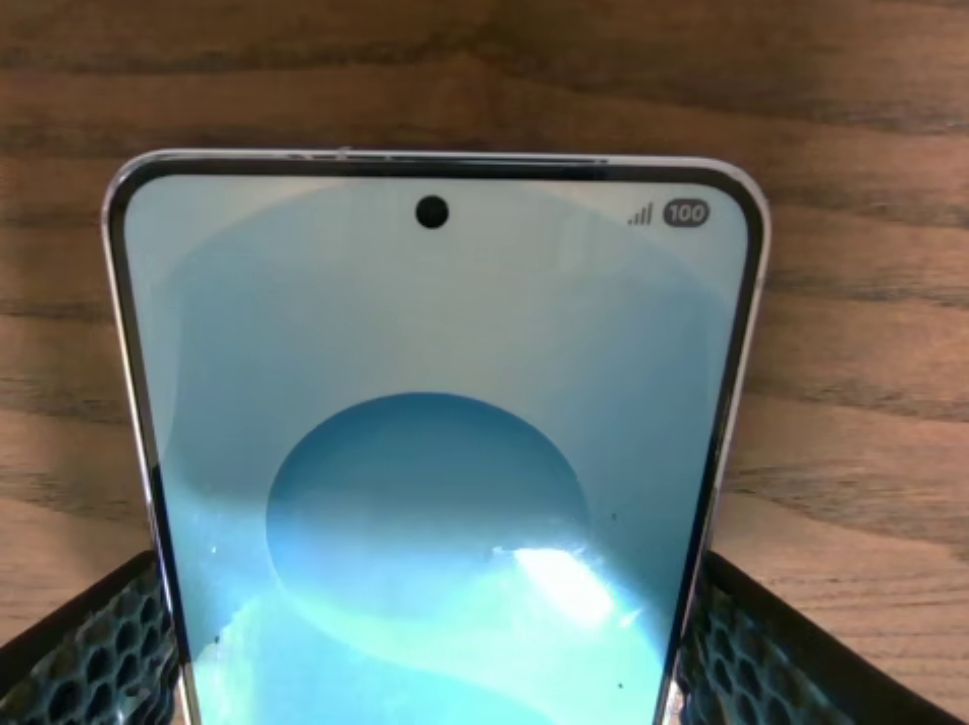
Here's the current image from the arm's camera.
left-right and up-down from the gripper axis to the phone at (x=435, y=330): right 0 centimetres / up 4 centimetres
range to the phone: 7 centimetres
